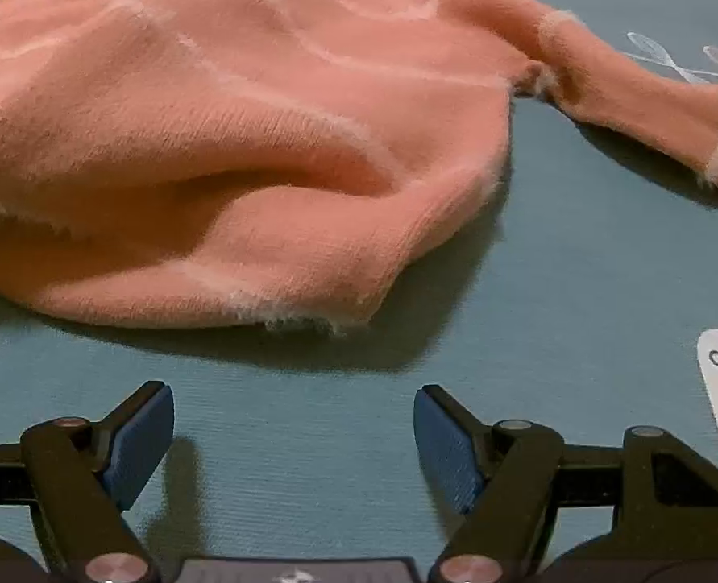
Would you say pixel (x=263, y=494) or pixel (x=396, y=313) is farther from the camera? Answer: pixel (x=396, y=313)
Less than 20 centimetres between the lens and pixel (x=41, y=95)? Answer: yes
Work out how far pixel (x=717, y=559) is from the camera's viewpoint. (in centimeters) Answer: 5.6 centimetres
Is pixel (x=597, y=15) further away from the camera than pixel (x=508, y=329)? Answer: yes
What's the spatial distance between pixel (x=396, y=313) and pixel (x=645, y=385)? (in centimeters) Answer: 9.2 centimetres
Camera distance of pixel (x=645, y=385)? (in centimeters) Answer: 18.9 centimetres
